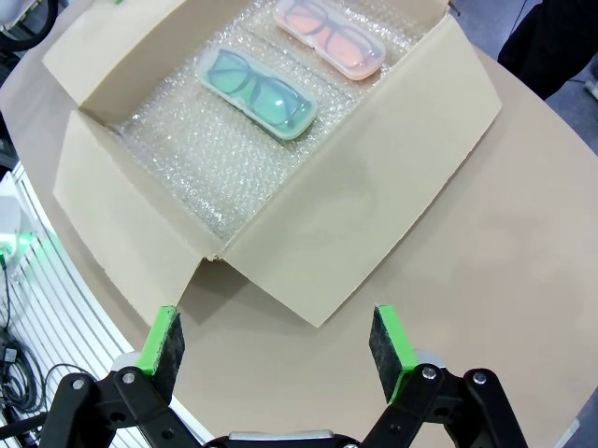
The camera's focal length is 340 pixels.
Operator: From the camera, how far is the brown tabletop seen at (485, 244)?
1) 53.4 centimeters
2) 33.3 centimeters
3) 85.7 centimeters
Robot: 2)
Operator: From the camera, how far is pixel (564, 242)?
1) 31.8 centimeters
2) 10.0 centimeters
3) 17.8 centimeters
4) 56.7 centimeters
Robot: 1)
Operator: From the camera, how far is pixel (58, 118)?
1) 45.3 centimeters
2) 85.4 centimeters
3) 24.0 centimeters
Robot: 1)
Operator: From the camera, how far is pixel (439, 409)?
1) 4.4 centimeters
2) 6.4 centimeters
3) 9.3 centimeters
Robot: 3)
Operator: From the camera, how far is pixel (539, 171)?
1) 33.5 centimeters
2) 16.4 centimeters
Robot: 1)
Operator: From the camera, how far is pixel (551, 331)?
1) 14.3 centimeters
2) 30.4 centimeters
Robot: 2)
